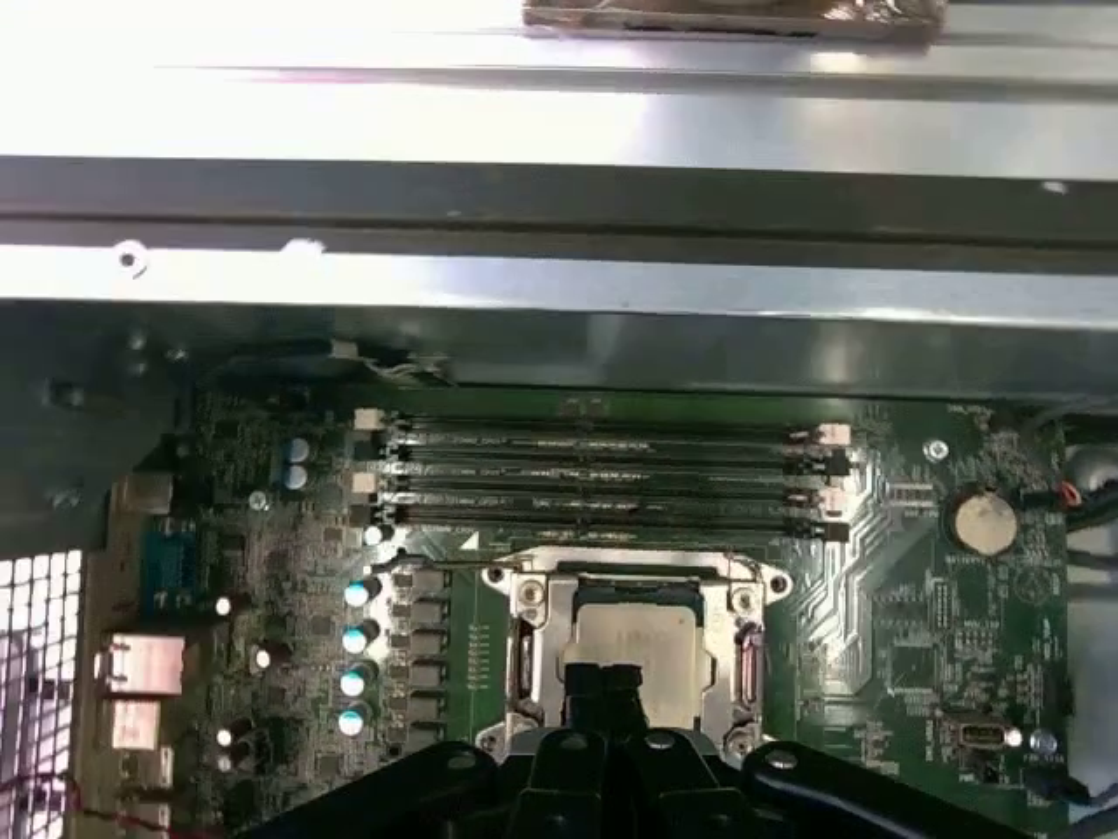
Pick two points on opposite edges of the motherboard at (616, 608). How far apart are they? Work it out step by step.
Physical size ≈ 30.5 cm
Edge pixels: (140, 606), (1066, 610)
Apparent size = √((1066 − 140)² + (610 − 606)²) = 926 px
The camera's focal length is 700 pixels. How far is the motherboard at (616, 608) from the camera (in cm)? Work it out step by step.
Depth = focal length × physical size ÷ apparent size = 700 × 30.5 ÷ 926 = 23.1 cm
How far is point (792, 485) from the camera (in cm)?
22.8
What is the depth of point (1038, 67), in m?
0.265
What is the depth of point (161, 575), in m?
0.226
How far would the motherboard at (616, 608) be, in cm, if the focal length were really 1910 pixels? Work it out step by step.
Depth = focal length × physical size ÷ apparent size = 1910 × 30.5 ÷ 926 = 62.9 cm
